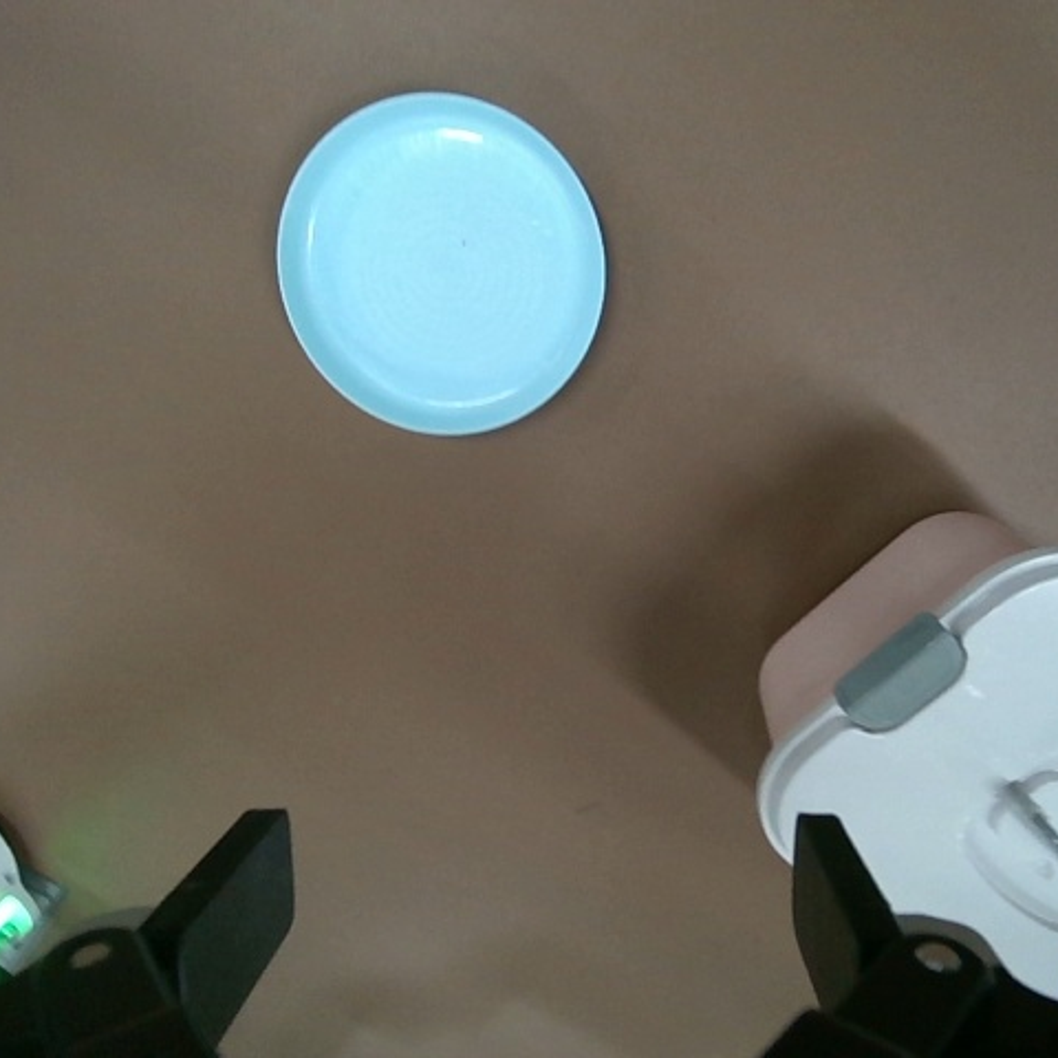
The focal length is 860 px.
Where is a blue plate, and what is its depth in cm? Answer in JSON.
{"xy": [439, 254], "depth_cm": 49.3}
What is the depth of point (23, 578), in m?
0.569
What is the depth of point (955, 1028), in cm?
9.3
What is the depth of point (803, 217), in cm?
49.4
